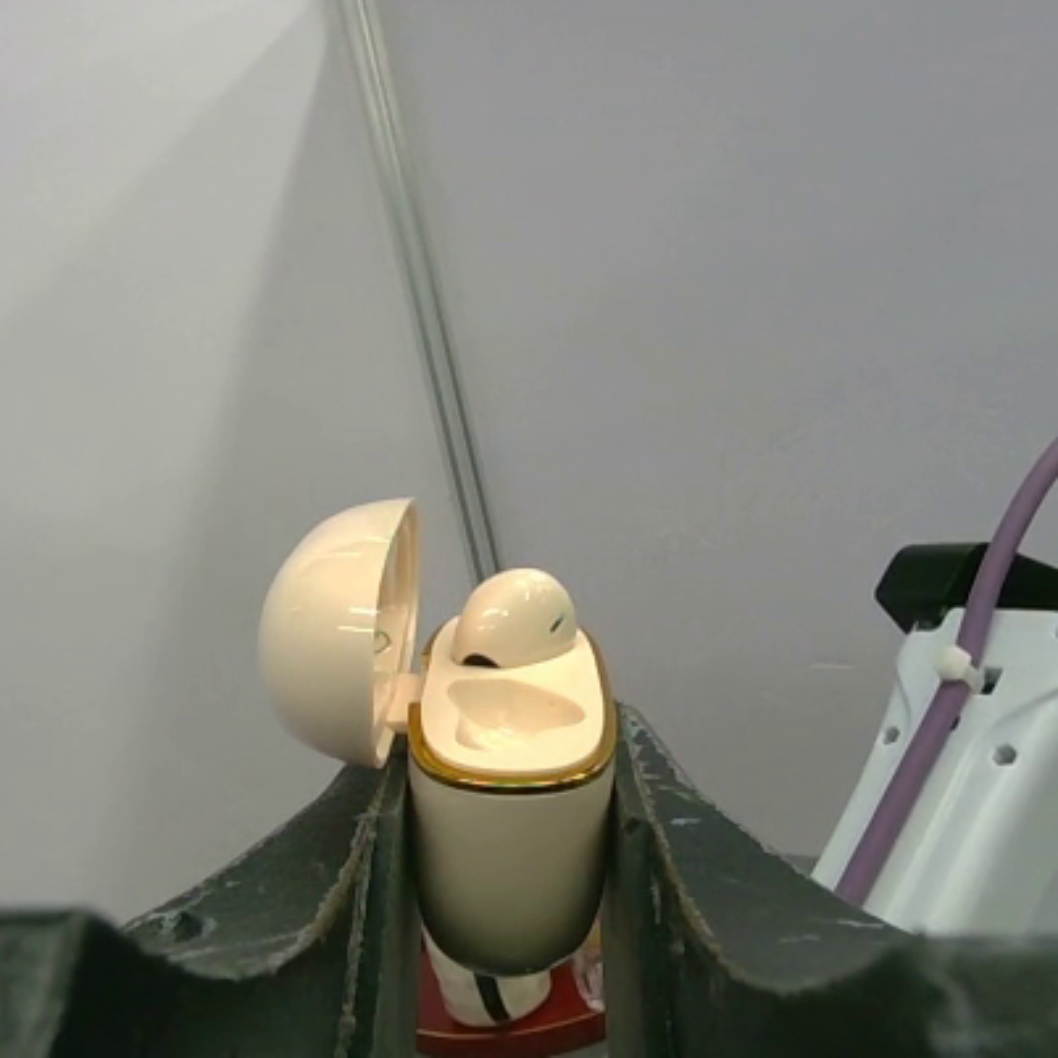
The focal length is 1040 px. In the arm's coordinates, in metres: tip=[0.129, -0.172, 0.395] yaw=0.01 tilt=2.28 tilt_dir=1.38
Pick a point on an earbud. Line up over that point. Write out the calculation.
Earbud: pixel (519, 614)
Where the gripper would land: (519, 733)
Error right in the image ≈ 0.004 m
Error up in the image ≈ -0.006 m (measured in the arm's xy plane; from this camera angle, the point appears above the landing spot)
Image right, in the arm's axes = (cos(yaw), sin(yaw)) = (cos(0.01), sin(0.01)) = (1.000, 0.010)
Image up, in the arm's axes = (-sin(yaw), cos(yaw)) = (-0.010, 1.000)
Move = error right · image right + error up · image up = 0.004 · (1.000, 0.010) + (-0.006) · (-0.010, 1.000) = (0.004, -0.006) m
Goal = tip + move = (0.129, -0.172) + (0.004, -0.006) = (0.133, -0.178) m
Distance to move = √(0.004² + (-0.006)²) = 0.007 m
Lined up already (within 0.02 m)? 0.007 < 0.02, so yes
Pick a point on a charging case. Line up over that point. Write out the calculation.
Charging case: pixel (511, 746)
Where the gripper would land: (519, 733)
Error right in the image ≈ 0.000 m
Error up in the image ≈ -0.023 m
Image right, in the arm's axes = (cos(yaw), sin(yaw)) = (cos(0.01), sin(0.01)) = (1.000, 0.010)
Image up, in the arm's axes = (-sin(yaw), cos(yaw)) = (-0.010, 1.000)
Move = error right · image right + error up · image up = 0.000 · (1.000, 0.010) + (-0.023) · (-0.010, 1.000) = (0.000, -0.023) m
Goal = tip + move = (0.129, -0.172) + (0.000, -0.023) = (0.129, -0.195) m
Distance to move = √(0.000² + (-0.023)²) = 0.023 m
Lined up already (within 0.02 m)? 0.023 ≥ 0.02, so no
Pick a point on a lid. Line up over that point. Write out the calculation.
Lid: pixel (338, 627)
Where the gripper would land: (519, 733)
Error right in the image ≈ -0.019 m
Error up in the image ≈ -0.015 m (measured in the arm's xy plane; from this camera angle, the point appears above the landing spot)
Image right, in the arm's axes = (cos(yaw), sin(yaw)) = (cos(0.01), sin(0.01)) = (1.000, 0.010)
Image up, in the arm's axes = (-sin(yaw), cos(yaw)) = (-0.010, 1.000)
Move = error right · image right + error up · image up = -0.019 · (1.000, 0.010) + (-0.015) · (-0.010, 1.000) = (-0.019, -0.015) m
Goal = tip + move = (0.129, -0.172) + (-0.019, -0.015) = (0.110, -0.187) m
Distance to move = √((-0.019)² + (-0.015)²) = 0.024 m
Lined up already (within 0.02 m)? 0.024 ≥ 0.02, so no
